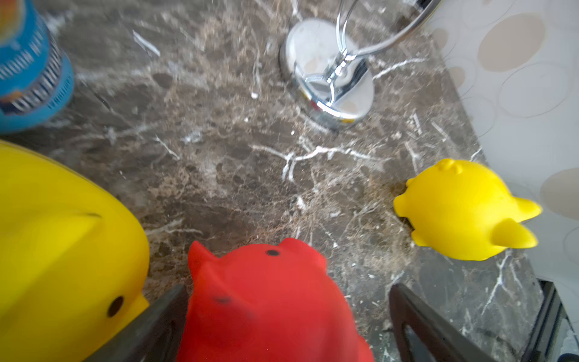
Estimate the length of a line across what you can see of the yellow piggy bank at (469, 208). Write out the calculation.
True size ≈ 10.3 cm
Endpoints: (452, 257), (485, 167)
Size in the image = √((485 − 452)² + (257 − 167)²) = 96 px
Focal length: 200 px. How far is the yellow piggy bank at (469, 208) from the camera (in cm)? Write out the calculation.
Distance from the camera = focal length × true size / size in the image = 200 × 10.3 / 96 = 21.5 cm
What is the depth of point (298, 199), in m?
0.217
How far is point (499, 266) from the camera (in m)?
0.380
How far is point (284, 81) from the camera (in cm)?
24.9
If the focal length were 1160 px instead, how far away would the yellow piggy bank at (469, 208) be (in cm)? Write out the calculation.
Distance from the camera = focal length × true size / size in the image = 1160 × 10.3 / 96 = 124.5 cm
